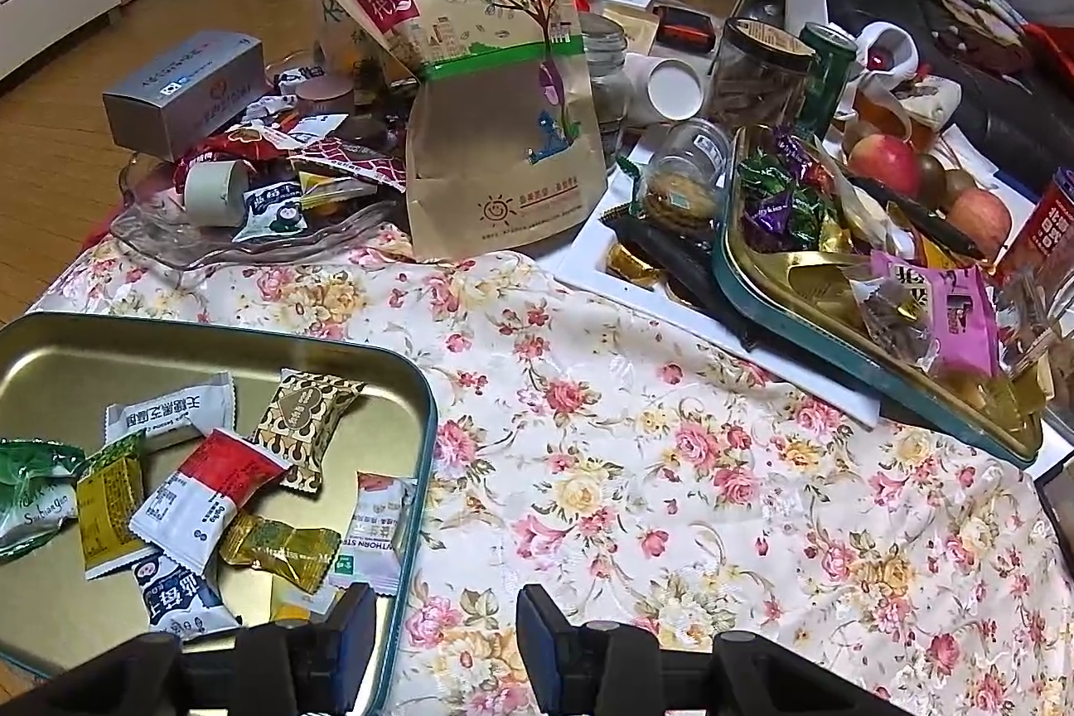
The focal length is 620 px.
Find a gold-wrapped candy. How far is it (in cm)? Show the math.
Location: (298, 555)
Opposite edges: (227, 528), (331, 564)
Apparent size = √((331 − 227)² + (564 − 528)²) = 110 px
Actual size ≈ 5.3 cm
Depth = focal length × actual size / apparent size = 620 × 5.3 / 110 = 29.9 cm
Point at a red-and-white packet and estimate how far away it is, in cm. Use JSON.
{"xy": [187, 515], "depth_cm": 26.8}
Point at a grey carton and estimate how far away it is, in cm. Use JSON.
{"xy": [187, 91], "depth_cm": 37.8}
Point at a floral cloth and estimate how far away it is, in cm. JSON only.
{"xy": [621, 466], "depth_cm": 31.7}
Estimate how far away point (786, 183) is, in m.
0.342
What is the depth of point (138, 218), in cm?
37.9
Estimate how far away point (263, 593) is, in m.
0.280
